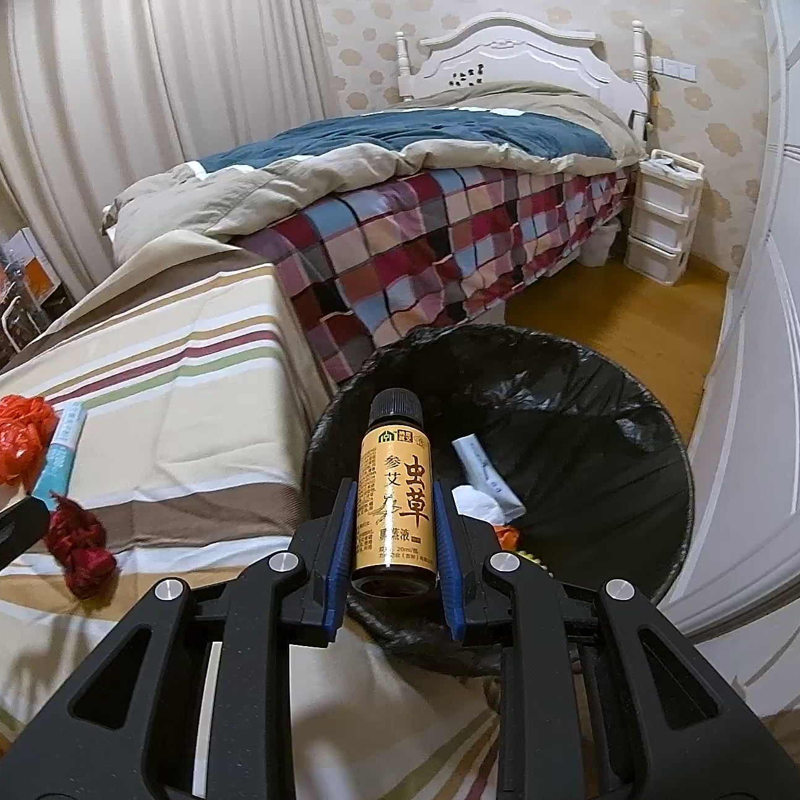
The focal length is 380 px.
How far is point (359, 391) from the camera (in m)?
0.300
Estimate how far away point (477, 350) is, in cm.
32.4
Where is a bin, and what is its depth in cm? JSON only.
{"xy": [610, 394], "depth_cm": 27.3}
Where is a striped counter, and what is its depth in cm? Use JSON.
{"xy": [198, 382], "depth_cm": 21.4}
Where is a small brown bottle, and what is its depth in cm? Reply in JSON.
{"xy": [393, 492], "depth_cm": 10.4}
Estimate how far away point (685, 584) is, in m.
0.314
